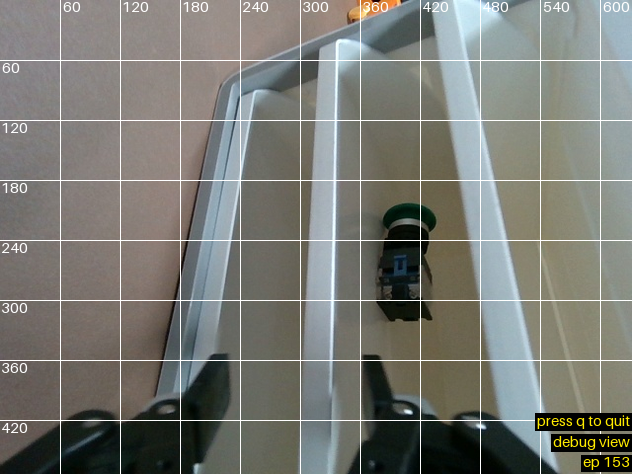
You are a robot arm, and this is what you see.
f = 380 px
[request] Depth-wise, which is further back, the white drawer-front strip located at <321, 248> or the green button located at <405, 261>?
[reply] The green button.
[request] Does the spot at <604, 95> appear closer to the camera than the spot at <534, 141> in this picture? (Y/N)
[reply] Y.
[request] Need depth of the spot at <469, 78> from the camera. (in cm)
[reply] 17.1 centimetres.
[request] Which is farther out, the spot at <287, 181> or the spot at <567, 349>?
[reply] The spot at <567, 349>.
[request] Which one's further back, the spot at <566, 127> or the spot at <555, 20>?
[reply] The spot at <566, 127>.
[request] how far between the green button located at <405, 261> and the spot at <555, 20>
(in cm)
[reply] 16.1 centimetres.
